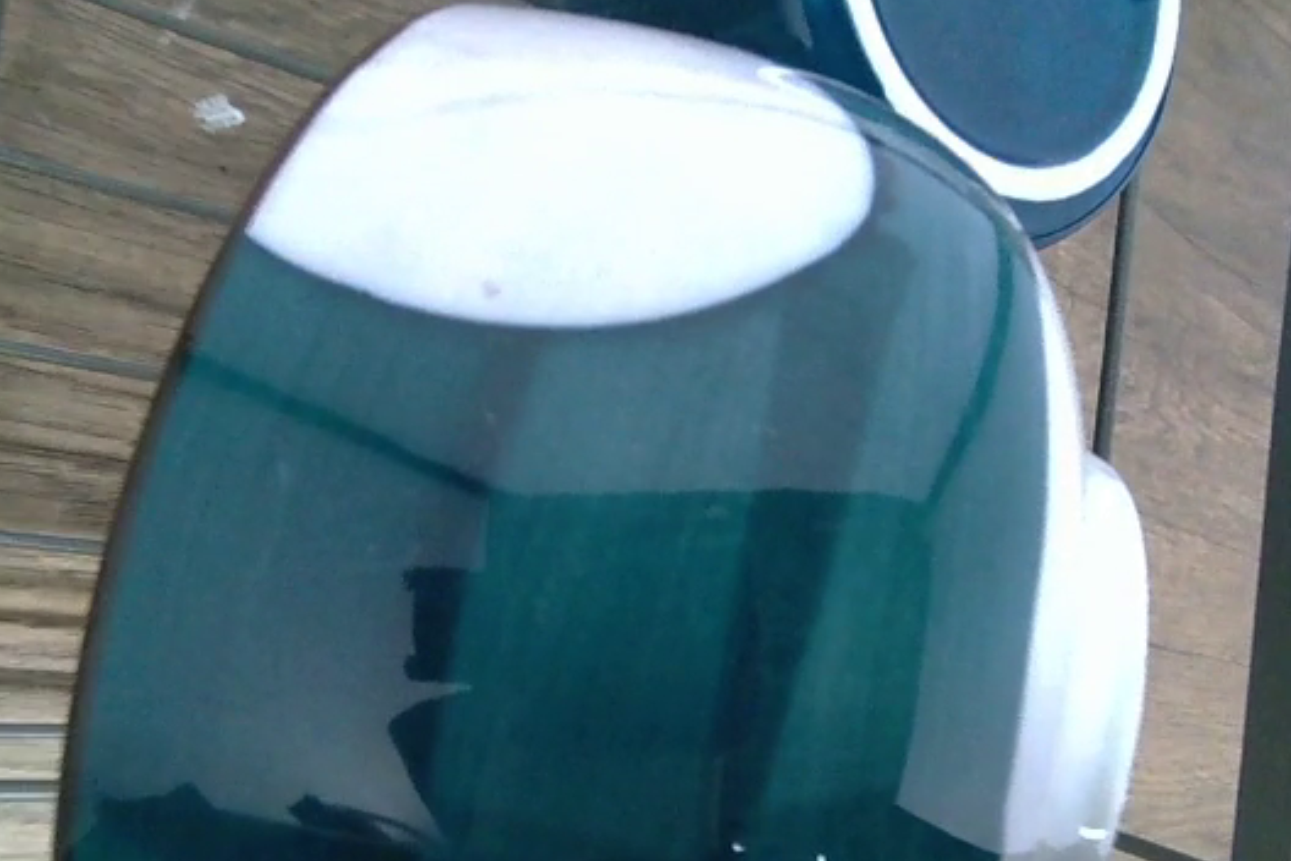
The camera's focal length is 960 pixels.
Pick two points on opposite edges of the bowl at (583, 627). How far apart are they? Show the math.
True size: about 6.9 cm
Edge pixels: (106, 560), (1143, 560)
Size in the image = 1143 - 106 = 1037 px
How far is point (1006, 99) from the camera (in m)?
0.137
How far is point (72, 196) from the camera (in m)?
0.172
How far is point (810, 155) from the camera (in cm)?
6.2
